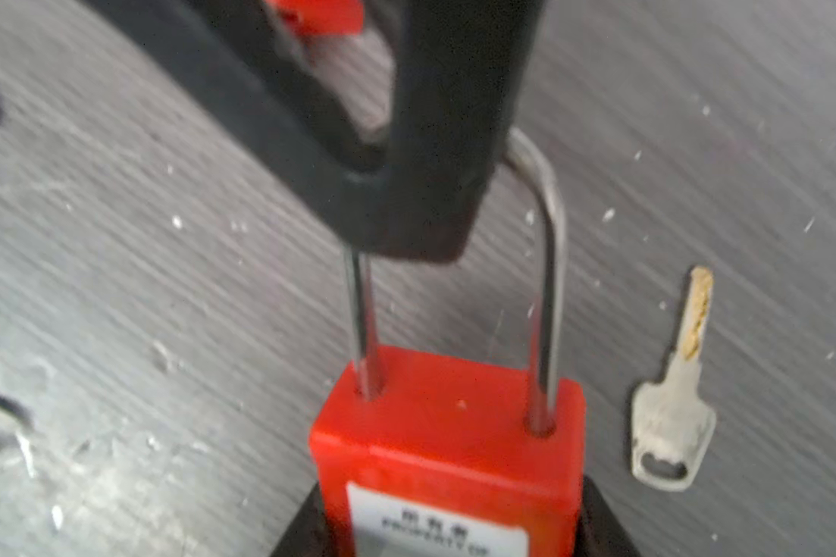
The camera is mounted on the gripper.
(1) If the arm must stay on the far side of the red padlock at x=443, y=428 from the key at x=672, y=405, which side of the red padlock at x=443, y=428 should it be on, right or left?
(1) right
(2) left
Solution: 2
(2) To make the red padlock at x=443, y=428 as far from the camera as the key at x=672, y=405, which way would the red padlock at x=443, y=428 need to move, away from the camera or toward the camera?
(1) toward the camera
(2) away from the camera
Solution: 2
(3) A time-of-flight sensor at the camera times light round trips. Which gives the longer round trip: the key at x=672, y=405 or the red padlock at x=443, y=428?
(1) the key
(2) the red padlock
Solution: 1
(4) Would nudging the red padlock at x=443, y=428 leftward in the camera's view give it more room from the key at x=672, y=405?
(1) no
(2) yes
Solution: 2
